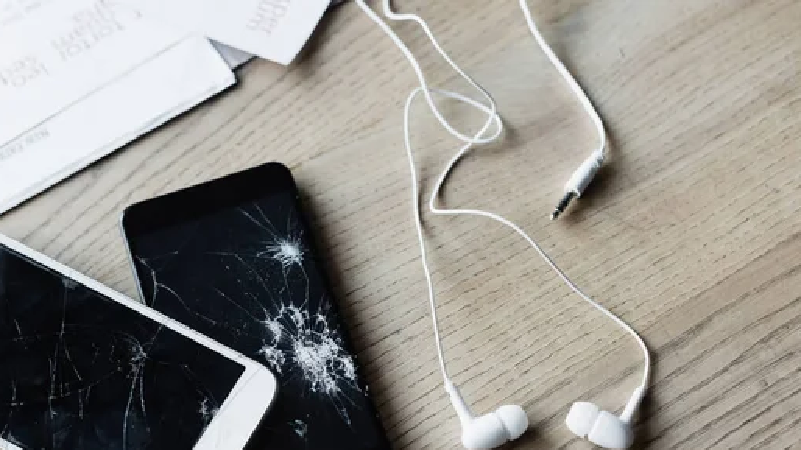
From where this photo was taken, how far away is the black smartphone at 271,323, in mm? 556 millimetres
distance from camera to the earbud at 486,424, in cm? 53.6 centimetres
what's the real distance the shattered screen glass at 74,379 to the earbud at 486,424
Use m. 0.151 metres
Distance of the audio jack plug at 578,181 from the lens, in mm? 564 millimetres
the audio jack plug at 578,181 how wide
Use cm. 0.7 centimetres
